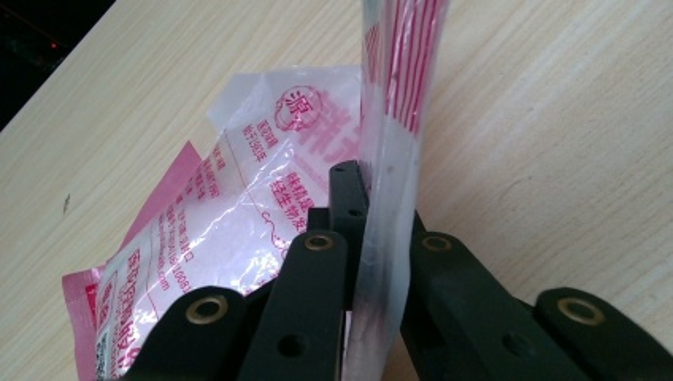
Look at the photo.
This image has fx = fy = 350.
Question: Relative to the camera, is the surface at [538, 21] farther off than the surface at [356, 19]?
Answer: no

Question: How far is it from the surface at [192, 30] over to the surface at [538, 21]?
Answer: Roughly 22.6 centimetres in a straight line.

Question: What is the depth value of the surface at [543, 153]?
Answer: 10.9 centimetres.

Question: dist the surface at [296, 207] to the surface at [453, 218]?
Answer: About 5.9 centimetres, straight-line.

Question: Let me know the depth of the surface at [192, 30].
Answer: Around 25.2 centimetres.

